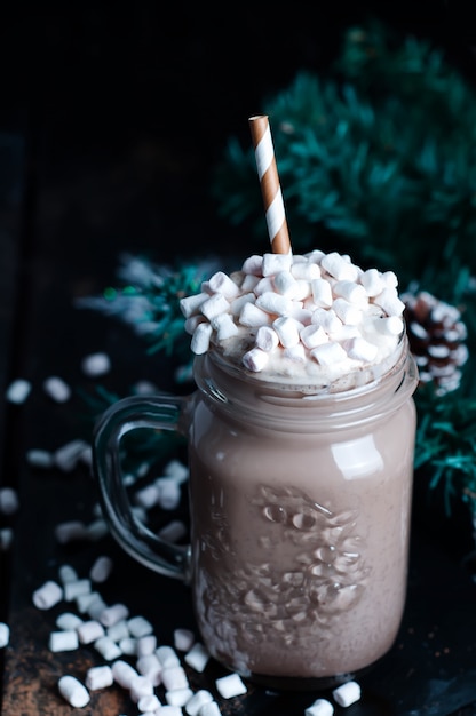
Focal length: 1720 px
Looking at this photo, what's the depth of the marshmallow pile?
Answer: 58.0 cm.
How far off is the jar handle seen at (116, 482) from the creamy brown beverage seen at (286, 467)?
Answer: 9.7 cm.
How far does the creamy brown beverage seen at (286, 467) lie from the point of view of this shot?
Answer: 58.4 cm.
